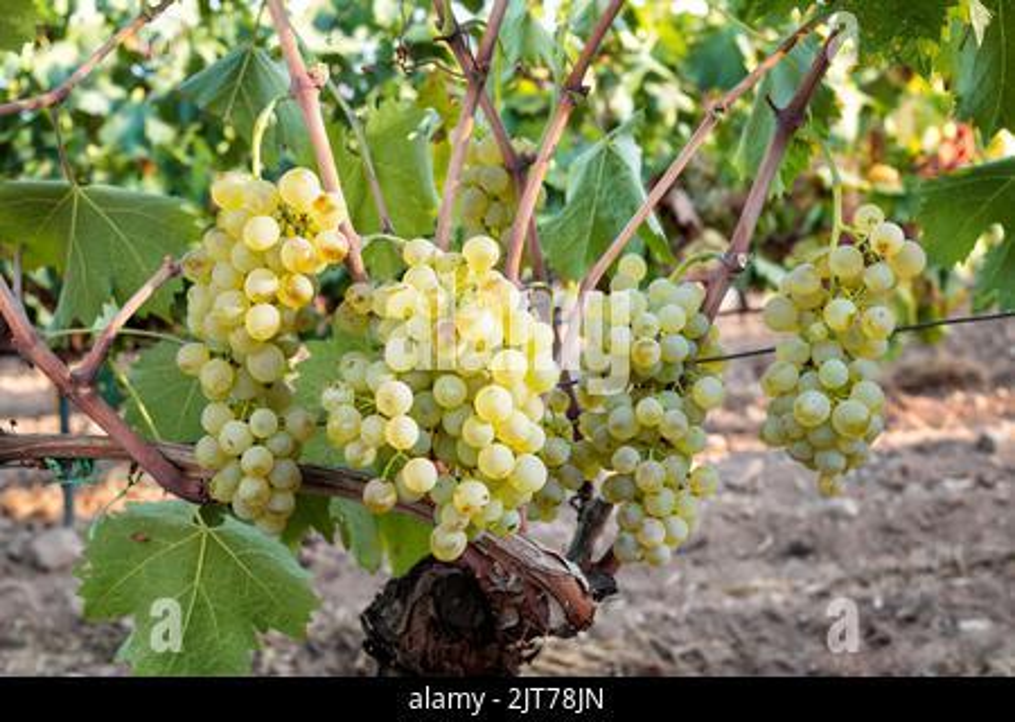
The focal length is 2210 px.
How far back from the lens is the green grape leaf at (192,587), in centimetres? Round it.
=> About 115 cm from the camera.
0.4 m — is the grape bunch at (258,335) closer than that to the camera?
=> No
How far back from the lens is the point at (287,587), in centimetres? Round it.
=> It's about 117 cm away.
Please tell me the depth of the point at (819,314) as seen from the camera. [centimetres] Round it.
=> 109 cm from the camera.
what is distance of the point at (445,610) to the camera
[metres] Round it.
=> Looks like 1.25 m.
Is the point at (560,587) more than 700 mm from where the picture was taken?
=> Yes
